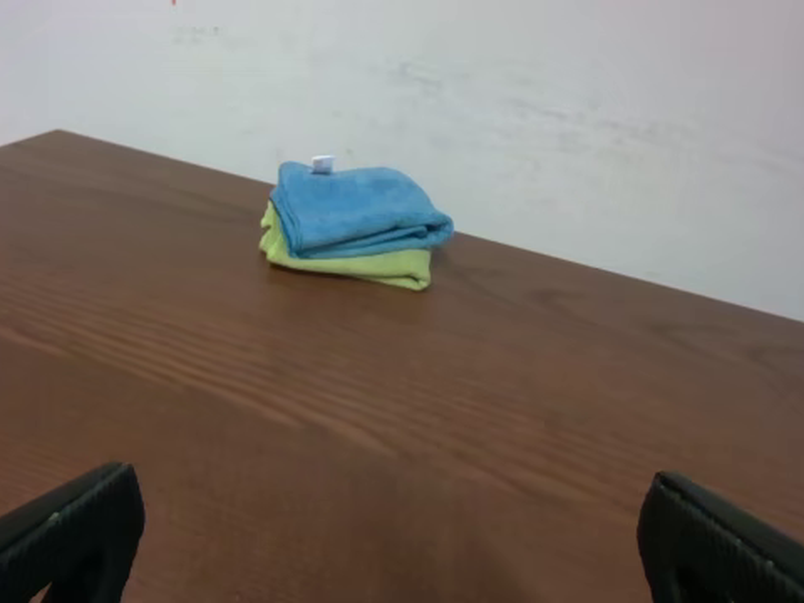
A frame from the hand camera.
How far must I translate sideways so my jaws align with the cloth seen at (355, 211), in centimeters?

Just about 3.0 cm left.

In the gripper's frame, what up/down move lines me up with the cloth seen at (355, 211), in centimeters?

Move the gripper 7.0 cm down.

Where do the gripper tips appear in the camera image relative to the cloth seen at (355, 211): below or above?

The gripper tips appear below the cloth seen at (355, 211) in the camera image.

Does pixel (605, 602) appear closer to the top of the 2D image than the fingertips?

No.

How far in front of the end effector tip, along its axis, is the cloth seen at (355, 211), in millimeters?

403 mm in the pointing direction.

